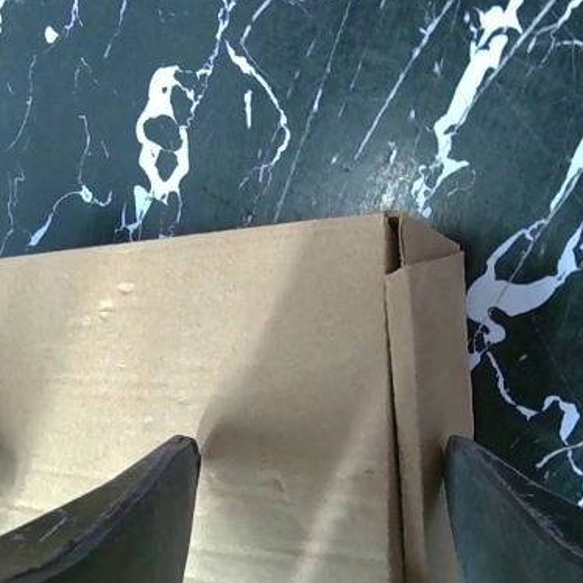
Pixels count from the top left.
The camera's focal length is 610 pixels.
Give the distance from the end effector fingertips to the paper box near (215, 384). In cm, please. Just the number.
3.1
